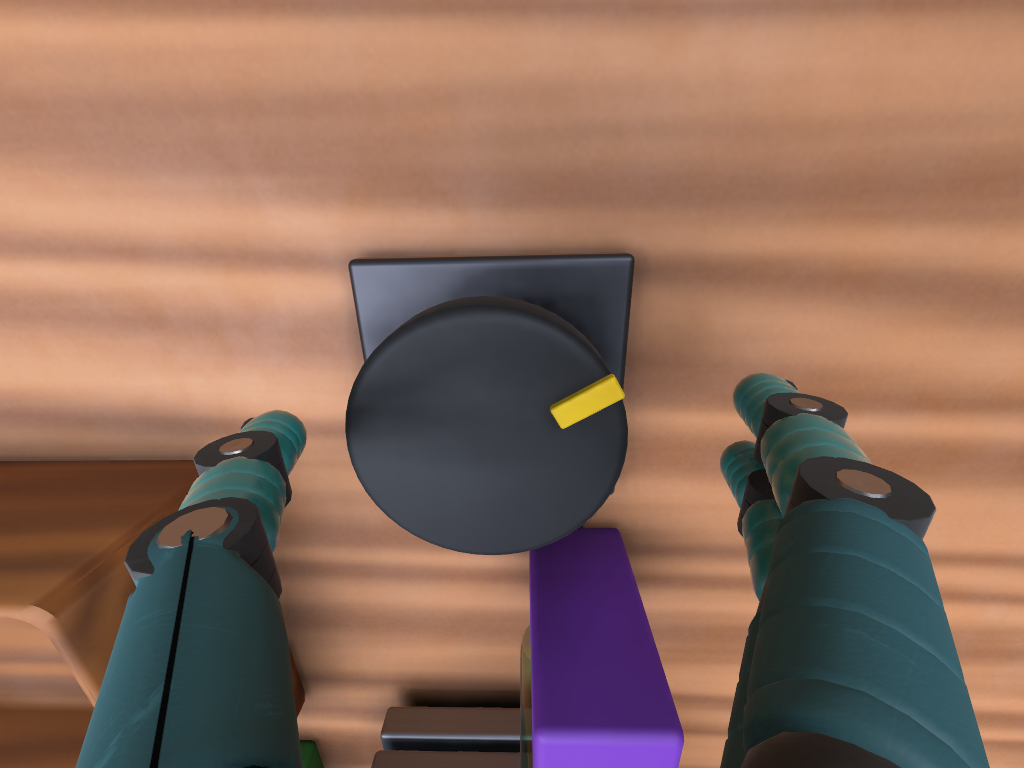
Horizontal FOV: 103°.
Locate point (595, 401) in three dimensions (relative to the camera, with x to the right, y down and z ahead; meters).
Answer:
(0.025, 0.005, 0.122)

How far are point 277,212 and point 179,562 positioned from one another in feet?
0.486

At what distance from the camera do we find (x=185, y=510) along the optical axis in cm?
8.0

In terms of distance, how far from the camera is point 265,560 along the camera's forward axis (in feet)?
0.259

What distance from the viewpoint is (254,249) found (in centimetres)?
17.2

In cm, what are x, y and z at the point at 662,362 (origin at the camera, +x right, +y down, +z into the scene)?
(7.0, -1.0, 18.7)

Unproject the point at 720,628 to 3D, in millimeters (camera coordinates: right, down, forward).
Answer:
(129, 151, 250)

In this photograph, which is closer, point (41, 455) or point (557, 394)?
point (557, 394)

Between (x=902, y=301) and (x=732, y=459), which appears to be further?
(x=902, y=301)

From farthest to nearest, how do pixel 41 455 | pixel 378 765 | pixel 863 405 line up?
pixel 378 765
pixel 41 455
pixel 863 405

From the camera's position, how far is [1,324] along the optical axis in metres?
0.188

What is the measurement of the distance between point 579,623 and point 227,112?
24.5 centimetres

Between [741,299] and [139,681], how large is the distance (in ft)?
0.674

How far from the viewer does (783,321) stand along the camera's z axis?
178mm

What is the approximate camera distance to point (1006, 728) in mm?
279

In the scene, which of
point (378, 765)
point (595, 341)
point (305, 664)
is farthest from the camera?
point (305, 664)

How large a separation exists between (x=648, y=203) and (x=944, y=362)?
15.6cm

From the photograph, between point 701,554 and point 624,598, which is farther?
point 701,554

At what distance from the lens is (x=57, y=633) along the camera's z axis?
13.3cm

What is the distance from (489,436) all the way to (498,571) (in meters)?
0.139

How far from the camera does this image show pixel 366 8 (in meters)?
0.141

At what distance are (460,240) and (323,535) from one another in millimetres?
180

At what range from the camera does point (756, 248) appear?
167 millimetres
